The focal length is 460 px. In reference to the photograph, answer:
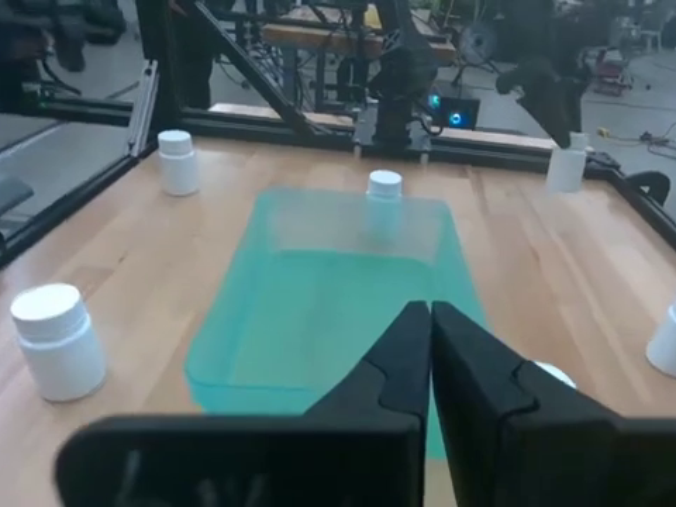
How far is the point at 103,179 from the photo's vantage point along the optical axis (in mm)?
580

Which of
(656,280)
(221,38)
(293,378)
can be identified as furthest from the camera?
(221,38)

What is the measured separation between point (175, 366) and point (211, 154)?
417 millimetres

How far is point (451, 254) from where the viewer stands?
42.1 centimetres

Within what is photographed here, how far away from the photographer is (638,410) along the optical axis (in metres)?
0.322

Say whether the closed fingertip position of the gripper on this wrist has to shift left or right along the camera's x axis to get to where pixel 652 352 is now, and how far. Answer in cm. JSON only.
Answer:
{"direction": "right", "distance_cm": 24.7}

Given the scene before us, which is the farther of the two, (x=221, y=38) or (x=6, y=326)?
(x=221, y=38)

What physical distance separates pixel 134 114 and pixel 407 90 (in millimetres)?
395

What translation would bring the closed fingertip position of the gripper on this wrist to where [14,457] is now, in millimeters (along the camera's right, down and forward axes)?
(-206, 100, 172)

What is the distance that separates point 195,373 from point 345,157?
507mm

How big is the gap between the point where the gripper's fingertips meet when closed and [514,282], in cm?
38.3

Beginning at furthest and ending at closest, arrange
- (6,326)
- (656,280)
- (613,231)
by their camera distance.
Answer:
(613,231) → (656,280) → (6,326)

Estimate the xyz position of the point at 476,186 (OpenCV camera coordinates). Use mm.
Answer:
(204, -98, 652)

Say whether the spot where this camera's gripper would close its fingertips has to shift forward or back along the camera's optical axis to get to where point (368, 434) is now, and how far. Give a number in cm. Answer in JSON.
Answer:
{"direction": "back", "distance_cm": 7.3}

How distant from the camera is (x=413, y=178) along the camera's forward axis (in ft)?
2.169

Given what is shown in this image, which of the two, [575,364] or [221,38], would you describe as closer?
[575,364]

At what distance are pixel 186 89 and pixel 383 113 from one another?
315 mm

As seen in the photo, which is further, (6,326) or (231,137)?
(231,137)

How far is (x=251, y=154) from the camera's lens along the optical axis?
695 mm

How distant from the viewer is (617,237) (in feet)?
1.802

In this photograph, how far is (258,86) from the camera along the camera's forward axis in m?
0.694

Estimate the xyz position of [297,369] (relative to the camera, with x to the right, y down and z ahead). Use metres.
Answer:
(-0.029, 0.086, 0.344)

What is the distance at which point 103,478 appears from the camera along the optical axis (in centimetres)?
3.6

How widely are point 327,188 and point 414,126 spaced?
0.216 meters

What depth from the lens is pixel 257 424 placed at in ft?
0.114

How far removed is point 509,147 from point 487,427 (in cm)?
75.9

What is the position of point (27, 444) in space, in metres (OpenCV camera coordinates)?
(-0.183, 0.113, 0.287)
